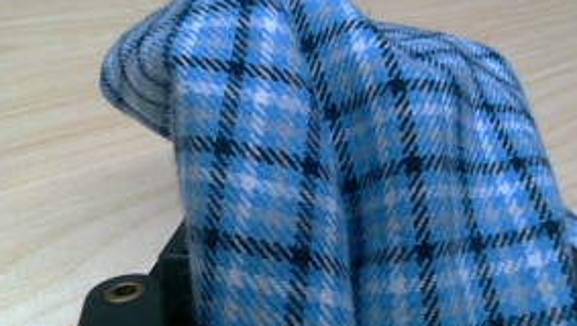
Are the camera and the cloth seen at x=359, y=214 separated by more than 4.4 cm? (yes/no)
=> Yes.
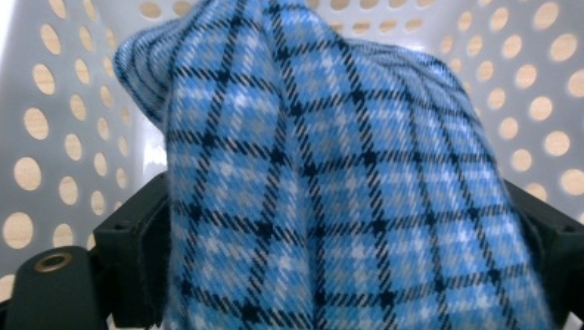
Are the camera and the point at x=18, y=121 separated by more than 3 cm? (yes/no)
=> Yes.
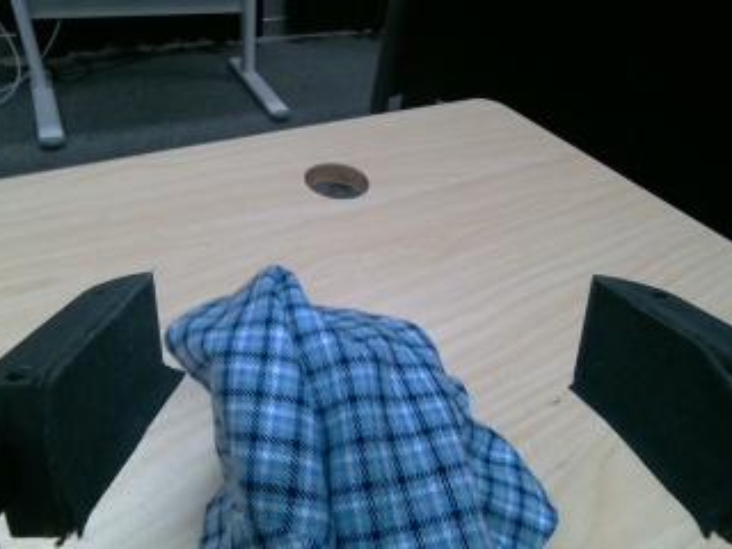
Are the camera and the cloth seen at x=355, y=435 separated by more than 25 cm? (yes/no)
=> No.
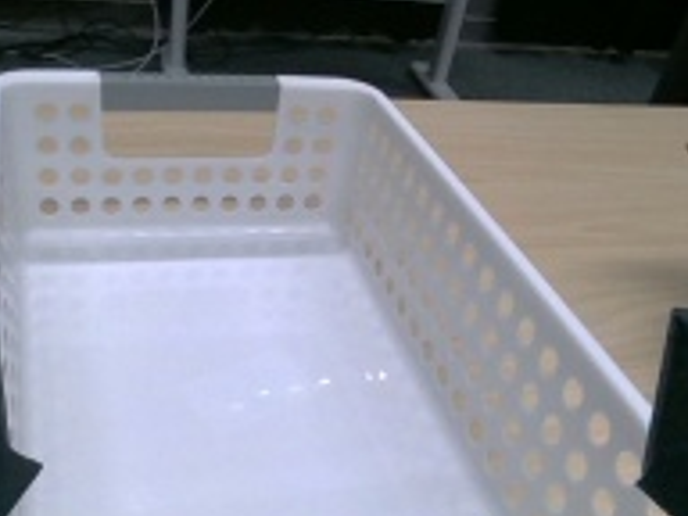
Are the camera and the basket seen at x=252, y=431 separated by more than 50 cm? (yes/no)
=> No.
